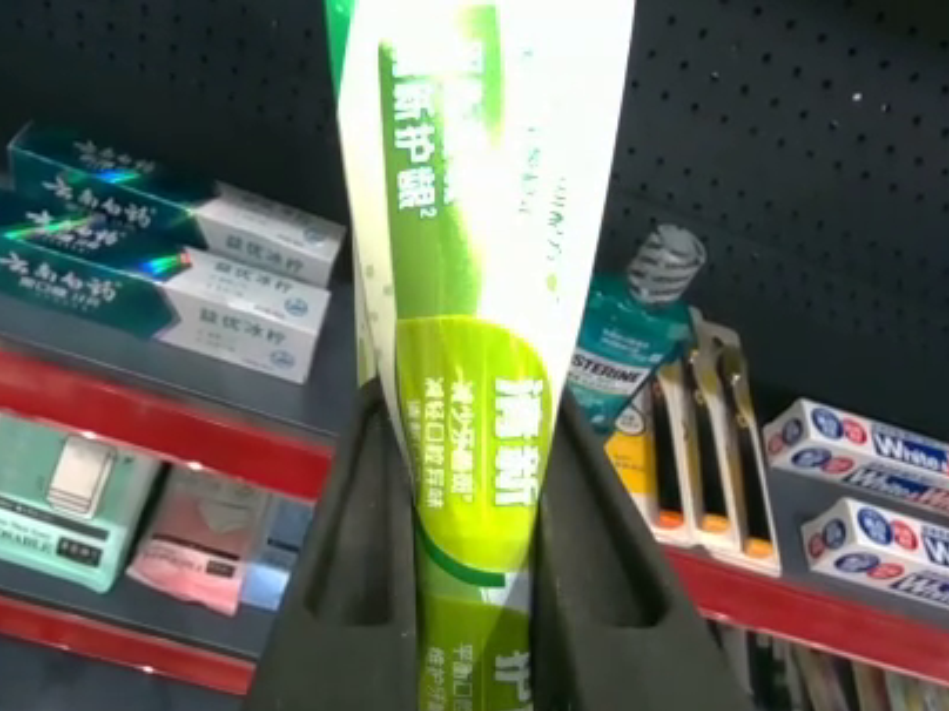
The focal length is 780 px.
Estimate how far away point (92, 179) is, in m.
0.494
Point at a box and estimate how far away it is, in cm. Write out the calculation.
Pixel: (55, 256)
Opposite edges: (122, 329), (152, 235)
Size in pixels = sqrt((152 - 122)**2 + (329 - 235)**2) = 99 px
Physical size ~ 6.0 cm
Distance from the camera = focal length * physical size / size in pixels = 780 * 6.0 / 99 = 47.3 cm
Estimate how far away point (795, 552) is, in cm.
52.4
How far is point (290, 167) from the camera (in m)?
0.635
